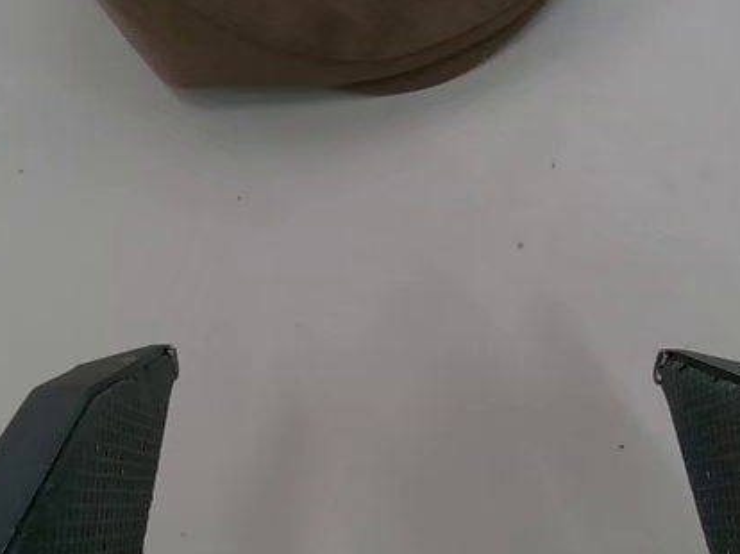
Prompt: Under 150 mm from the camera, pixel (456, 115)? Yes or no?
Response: No

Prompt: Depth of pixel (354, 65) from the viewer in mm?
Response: Approx. 236 mm

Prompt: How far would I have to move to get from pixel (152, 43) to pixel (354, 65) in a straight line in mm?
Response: Approx. 69 mm

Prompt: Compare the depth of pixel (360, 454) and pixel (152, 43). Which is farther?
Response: Pixel (152, 43)

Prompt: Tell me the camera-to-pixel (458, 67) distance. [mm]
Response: Approx. 242 mm

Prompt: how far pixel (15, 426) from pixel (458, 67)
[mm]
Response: Approx. 203 mm

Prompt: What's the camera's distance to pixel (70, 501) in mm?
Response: Approx. 66 mm

